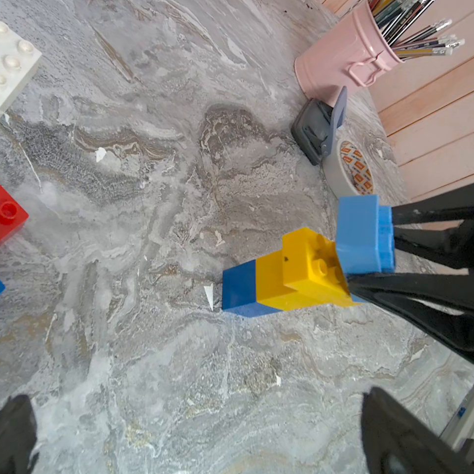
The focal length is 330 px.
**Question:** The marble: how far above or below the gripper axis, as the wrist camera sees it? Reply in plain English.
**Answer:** 12.0 centimeters down in the tool frame.

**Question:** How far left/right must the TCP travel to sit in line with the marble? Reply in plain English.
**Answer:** Close to 0.4 centimeters to the left.

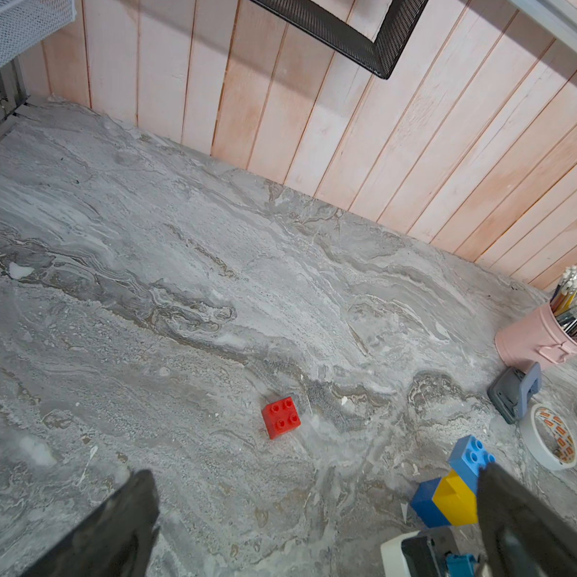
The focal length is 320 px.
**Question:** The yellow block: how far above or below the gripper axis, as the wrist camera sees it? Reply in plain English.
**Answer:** 22.9 centimeters down in the tool frame.

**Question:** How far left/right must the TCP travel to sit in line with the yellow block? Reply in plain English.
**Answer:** Close to 13.9 centimeters to the right.

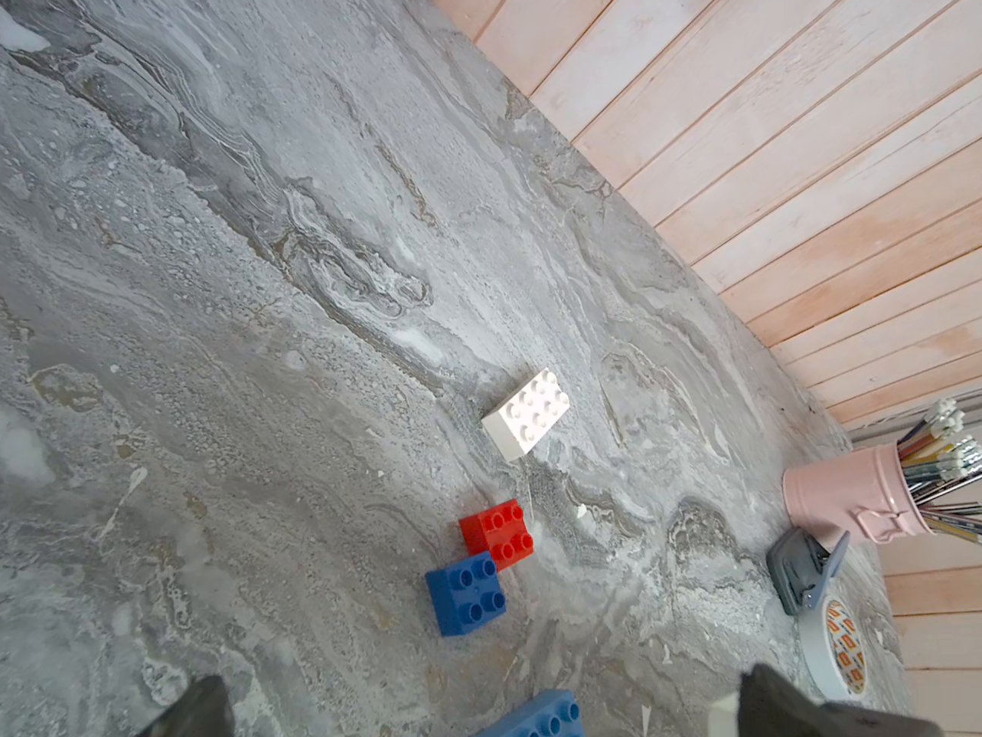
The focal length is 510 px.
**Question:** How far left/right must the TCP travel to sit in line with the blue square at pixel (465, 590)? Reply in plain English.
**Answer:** Close to 1.0 centimeters to the left.

